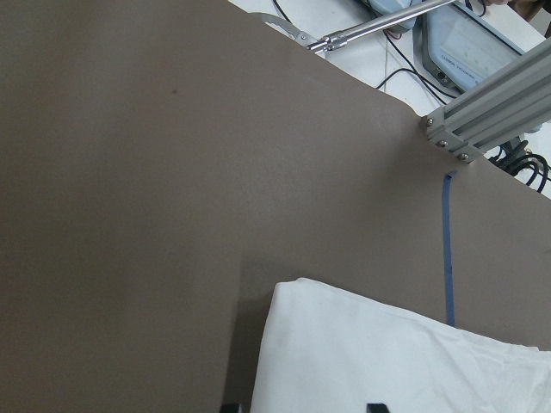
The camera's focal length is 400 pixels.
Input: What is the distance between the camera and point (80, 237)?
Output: 22.2 centimeters
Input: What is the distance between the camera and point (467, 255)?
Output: 38.9 centimeters
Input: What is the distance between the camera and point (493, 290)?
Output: 39.1 centimeters
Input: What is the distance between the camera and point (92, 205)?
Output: 23.1 centimeters
